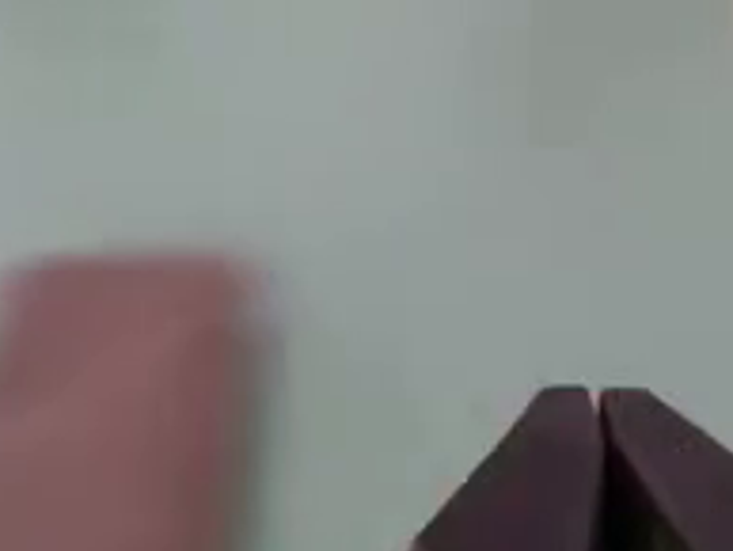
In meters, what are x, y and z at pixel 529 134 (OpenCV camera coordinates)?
(0.069, -0.059, 0.506)

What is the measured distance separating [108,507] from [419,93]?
0.772ft

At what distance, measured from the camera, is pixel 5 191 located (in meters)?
0.541

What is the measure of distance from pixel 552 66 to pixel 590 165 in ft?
0.199

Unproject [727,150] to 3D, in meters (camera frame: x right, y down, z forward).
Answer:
(0.145, -0.050, 0.483)

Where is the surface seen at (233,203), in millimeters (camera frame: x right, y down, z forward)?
(-53, -30, 512)

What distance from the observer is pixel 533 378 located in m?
0.434

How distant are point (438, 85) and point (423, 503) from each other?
200 mm

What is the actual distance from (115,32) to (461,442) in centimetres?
28.6

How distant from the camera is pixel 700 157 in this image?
482 mm

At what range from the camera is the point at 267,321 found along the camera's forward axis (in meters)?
0.470

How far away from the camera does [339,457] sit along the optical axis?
0.429 m

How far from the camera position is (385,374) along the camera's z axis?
44.6 cm

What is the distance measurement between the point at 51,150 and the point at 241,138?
0.085 meters

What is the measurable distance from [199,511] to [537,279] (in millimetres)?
155

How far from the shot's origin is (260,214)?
0.505 meters

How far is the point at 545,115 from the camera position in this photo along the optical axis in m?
0.512

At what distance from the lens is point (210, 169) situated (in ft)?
1.728
